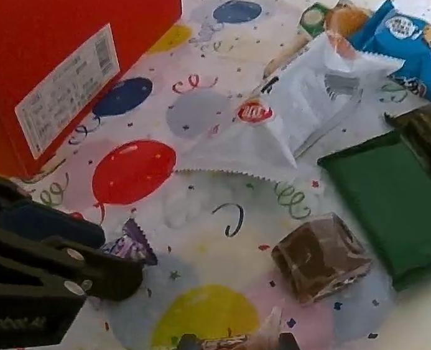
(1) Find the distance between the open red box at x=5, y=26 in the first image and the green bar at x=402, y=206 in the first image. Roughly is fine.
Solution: 0.21 m
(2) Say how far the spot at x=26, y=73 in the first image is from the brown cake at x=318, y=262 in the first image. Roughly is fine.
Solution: 0.18 m
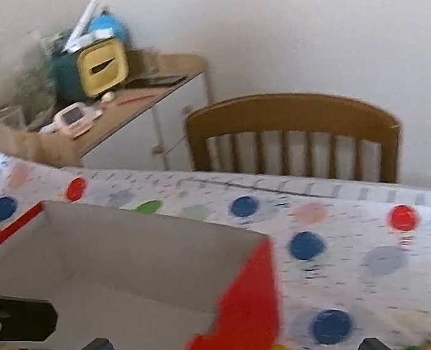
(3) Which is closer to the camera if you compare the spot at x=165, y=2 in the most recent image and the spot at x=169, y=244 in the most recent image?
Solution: the spot at x=169, y=244 in the most recent image
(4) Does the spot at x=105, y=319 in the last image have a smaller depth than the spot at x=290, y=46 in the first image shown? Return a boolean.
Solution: false
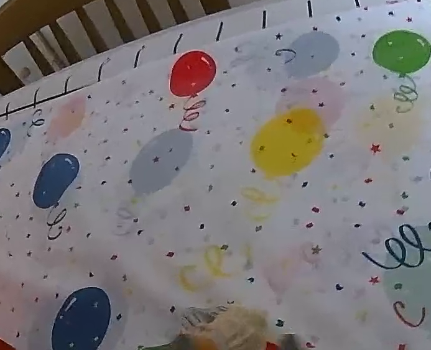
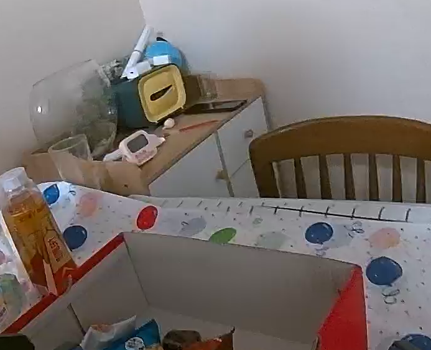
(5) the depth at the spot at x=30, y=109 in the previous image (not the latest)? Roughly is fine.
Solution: 0.42 m
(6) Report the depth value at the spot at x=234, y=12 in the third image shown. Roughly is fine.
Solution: 0.38 m
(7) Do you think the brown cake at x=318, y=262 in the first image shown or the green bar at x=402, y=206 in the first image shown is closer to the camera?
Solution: the brown cake
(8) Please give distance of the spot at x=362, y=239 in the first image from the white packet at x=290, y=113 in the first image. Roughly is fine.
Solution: 0.07 m
